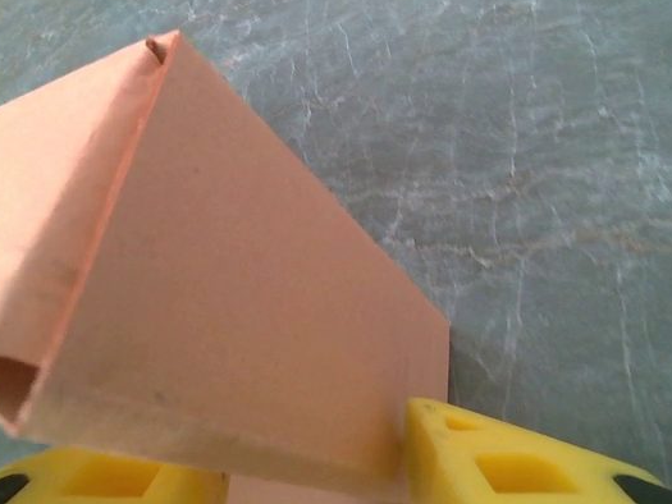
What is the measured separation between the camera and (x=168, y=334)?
53 mm

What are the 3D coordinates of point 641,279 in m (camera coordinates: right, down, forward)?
(0.069, 0.006, 0.116)

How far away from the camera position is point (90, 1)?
0.343m

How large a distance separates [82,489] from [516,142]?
0.430 feet

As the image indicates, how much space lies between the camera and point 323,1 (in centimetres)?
21.0

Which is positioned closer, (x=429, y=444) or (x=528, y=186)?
(x=429, y=444)

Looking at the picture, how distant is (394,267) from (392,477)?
41 millimetres

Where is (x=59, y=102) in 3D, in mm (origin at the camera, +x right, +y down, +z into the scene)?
(-34, -18, 60)

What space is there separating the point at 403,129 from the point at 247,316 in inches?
4.57

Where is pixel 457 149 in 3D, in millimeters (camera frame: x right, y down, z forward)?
(37, -31, 152)

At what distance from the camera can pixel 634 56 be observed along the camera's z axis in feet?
0.445

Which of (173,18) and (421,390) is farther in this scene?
(173,18)

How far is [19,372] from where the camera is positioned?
4.4 cm

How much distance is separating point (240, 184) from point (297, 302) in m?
0.019

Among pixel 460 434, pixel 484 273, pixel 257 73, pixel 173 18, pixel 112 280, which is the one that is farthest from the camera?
pixel 173 18

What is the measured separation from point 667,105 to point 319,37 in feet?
0.422

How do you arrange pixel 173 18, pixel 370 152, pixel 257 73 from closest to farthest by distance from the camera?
pixel 370 152 < pixel 257 73 < pixel 173 18

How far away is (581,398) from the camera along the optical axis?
0.113m

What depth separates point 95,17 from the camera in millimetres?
329

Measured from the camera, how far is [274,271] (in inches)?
2.77

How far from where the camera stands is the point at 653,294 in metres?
0.114

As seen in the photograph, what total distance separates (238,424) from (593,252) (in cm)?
9.9

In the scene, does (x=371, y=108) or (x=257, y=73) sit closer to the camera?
(x=371, y=108)
